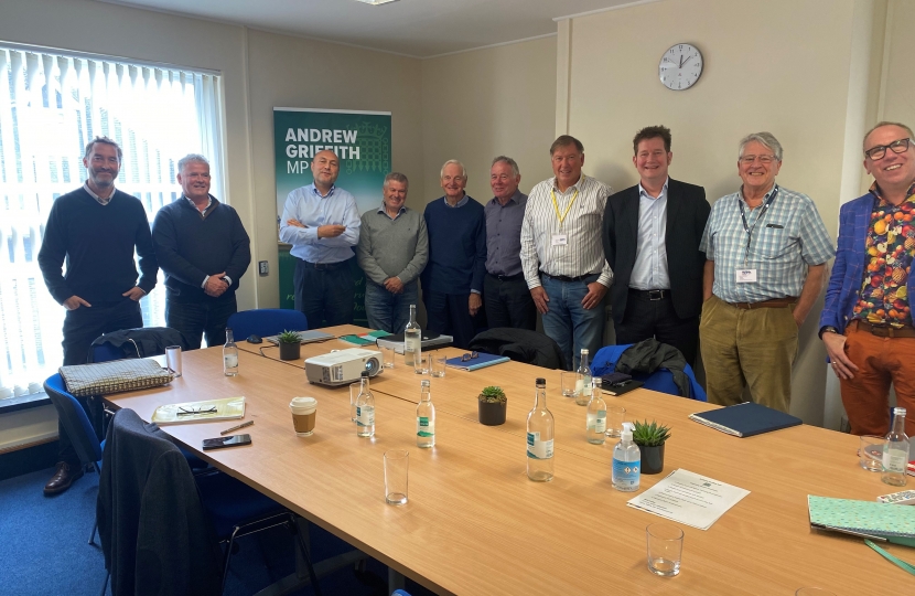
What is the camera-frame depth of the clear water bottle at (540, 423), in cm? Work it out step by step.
Edge pixels: (540, 377), (540, 481)
Real span across the view ≈ 30.0 cm
Span in the image = 481 − 377 = 104 px
Focal length ≈ 650 px
Depth = focal length × real span ÷ span in the image = 650 × 30.0 ÷ 104 = 187.5 cm
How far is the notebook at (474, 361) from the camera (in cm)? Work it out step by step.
Edge pixels: (446, 362), (510, 359)
Real span across the view ≈ 32.0 cm
Span in the image = √((510 − 446)² + (362 − 359)²) = 64 px
Depth = focal length × real span ÷ span in the image = 650 × 32.0 ÷ 64 = 325.0 cm
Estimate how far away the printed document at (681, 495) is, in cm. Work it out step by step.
Edge pixels: (627, 505), (749, 492)
Real span across the view ≈ 32.8 cm
Span in the image = √((749 − 627)² + (505 − 492)²) = 123 px
Depth = focal length × real span ÷ span in the image = 650 × 32.8 ÷ 123 = 173.3 cm
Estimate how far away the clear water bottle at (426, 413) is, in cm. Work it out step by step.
Edge pixels: (426, 379), (425, 447)
Real span across the view ≈ 22.3 cm
Span in the image = √((426 − 425)² + (447 − 379)²) = 68 px
Depth = focal length × real span ÷ span in the image = 650 × 22.3 ÷ 68 = 213.2 cm
